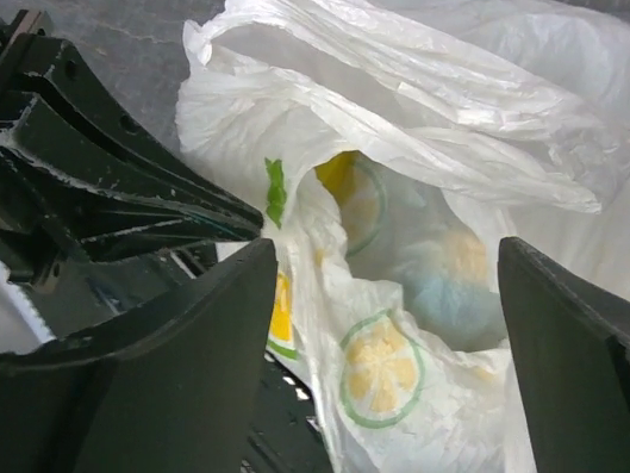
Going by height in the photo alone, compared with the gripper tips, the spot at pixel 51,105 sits higher.
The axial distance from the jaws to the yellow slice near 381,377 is 1 centimetre.
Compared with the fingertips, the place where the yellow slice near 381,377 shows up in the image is lower.
